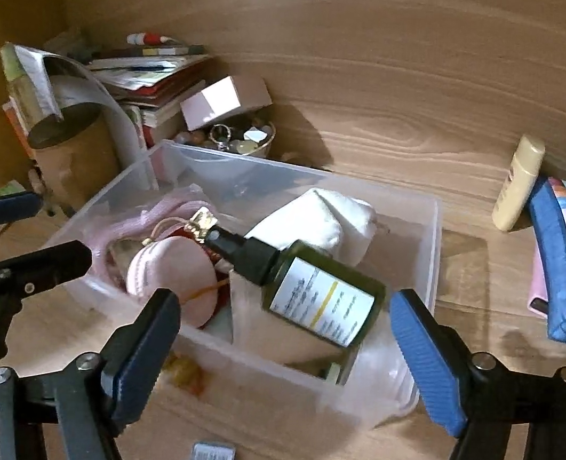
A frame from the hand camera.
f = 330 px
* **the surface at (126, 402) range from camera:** 65 mm
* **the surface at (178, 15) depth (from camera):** 322 mm
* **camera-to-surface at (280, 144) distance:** 394 mm
